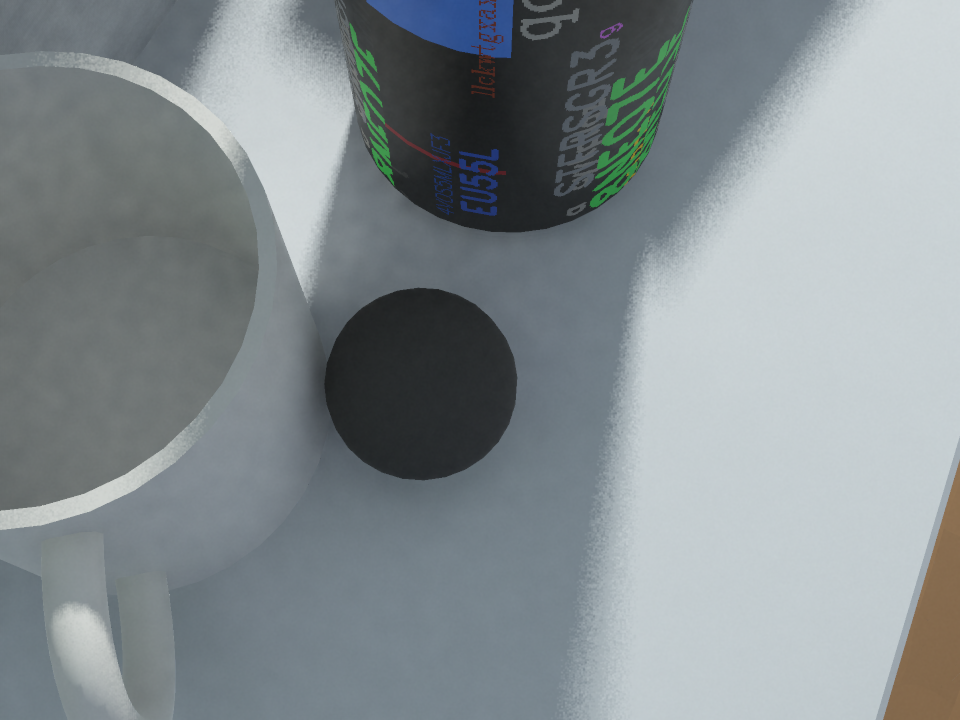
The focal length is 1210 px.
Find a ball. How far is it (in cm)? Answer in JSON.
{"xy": [421, 384], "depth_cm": 23.1}
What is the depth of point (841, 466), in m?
0.266
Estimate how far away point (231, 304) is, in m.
0.273
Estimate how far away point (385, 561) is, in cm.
25.9
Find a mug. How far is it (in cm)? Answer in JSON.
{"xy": [139, 364], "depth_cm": 26.9}
